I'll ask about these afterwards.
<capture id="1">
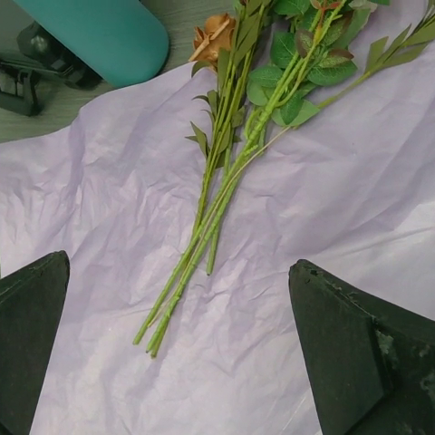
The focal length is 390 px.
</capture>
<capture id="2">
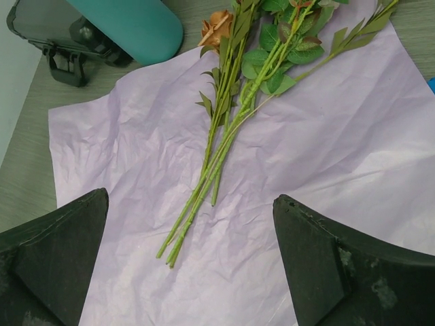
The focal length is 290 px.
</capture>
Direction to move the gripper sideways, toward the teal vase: left.
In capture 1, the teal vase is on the left.
